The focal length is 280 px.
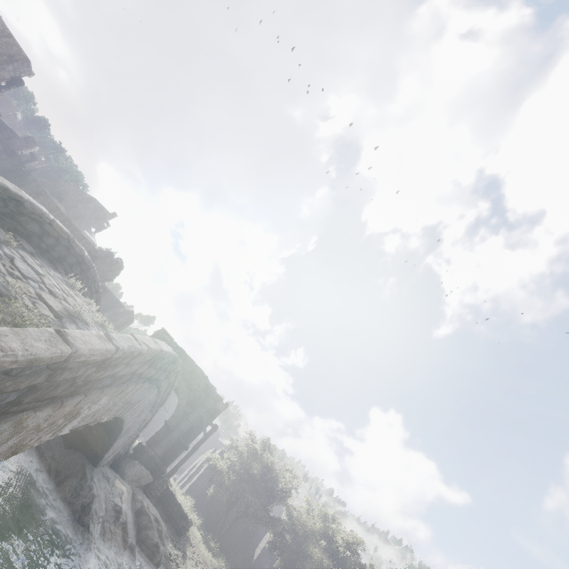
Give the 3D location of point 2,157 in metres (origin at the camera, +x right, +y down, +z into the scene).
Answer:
(-32.62, -14.64, 32.88)

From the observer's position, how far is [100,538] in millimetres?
8570

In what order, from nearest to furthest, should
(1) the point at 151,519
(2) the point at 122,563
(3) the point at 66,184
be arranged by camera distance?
(2) the point at 122,563, (1) the point at 151,519, (3) the point at 66,184

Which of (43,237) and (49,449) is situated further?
(49,449)

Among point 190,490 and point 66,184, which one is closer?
point 190,490

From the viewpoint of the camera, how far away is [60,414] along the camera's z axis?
3680 millimetres

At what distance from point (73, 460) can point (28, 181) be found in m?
40.2

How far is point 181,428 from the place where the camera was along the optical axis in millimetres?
18375

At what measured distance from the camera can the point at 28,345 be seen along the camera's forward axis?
2363 millimetres

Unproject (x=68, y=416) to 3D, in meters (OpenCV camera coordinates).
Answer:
(-2.95, 1.80, 3.89)

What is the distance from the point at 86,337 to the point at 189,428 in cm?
1839

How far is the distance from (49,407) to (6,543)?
7101 millimetres

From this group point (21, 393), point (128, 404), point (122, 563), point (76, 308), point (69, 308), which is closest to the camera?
point (21, 393)

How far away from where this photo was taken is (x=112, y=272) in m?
29.0

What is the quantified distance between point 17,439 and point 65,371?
1135mm

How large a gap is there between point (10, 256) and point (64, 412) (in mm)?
2783

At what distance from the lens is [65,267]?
7.13m

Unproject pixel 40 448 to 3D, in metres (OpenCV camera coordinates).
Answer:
(-7.28, 4.89, 8.48)

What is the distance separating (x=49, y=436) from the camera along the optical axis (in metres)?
3.91

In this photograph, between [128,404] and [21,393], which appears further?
[128,404]

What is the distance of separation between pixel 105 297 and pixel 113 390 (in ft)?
141

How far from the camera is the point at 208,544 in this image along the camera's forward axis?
20.8 meters

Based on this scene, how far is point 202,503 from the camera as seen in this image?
98.9ft
